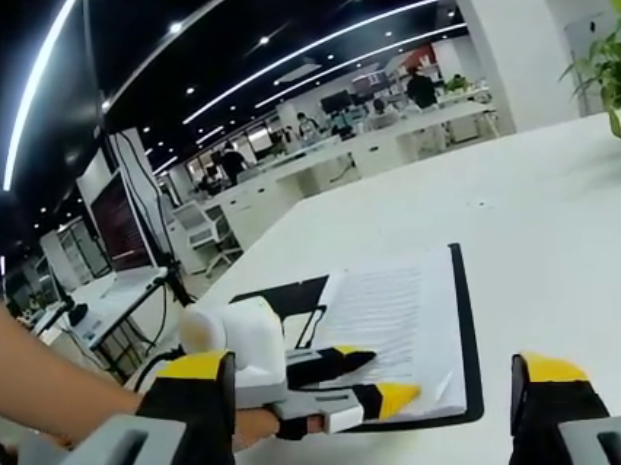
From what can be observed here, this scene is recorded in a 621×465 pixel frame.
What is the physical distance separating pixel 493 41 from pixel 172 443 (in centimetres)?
298.6

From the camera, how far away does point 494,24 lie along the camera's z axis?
6.074ft

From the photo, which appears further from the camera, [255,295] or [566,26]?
[566,26]

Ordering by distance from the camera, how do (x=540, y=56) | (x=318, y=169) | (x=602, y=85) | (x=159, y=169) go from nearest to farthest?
(x=602, y=85) → (x=540, y=56) → (x=318, y=169) → (x=159, y=169)

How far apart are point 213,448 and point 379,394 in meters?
0.169

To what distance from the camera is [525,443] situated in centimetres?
7.4

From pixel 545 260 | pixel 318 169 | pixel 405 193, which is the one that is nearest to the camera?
pixel 545 260

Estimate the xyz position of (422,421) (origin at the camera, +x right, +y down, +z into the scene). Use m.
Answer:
(0.091, 0.171, 0.223)

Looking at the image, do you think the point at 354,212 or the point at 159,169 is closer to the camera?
the point at 354,212

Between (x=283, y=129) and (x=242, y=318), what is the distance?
601.3 cm

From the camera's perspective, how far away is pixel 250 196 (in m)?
2.923

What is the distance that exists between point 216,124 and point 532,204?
20.345ft

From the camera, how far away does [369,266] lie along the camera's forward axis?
51.4 centimetres

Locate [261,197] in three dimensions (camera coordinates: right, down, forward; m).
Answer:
(-0.465, -0.325, 2.872)

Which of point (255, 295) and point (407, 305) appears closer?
point (407, 305)

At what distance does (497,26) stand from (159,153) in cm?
598.5

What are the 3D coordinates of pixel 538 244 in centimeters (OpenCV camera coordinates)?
(32.0, 1.9, 34.9)

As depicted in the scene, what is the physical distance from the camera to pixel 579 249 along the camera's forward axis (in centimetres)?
28.9

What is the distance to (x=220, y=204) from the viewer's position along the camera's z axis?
10.287ft

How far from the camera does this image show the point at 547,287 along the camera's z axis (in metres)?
0.275

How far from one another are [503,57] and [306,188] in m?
2.451

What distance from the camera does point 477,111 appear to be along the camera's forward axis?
2.042m

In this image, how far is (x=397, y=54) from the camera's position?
17.868 feet
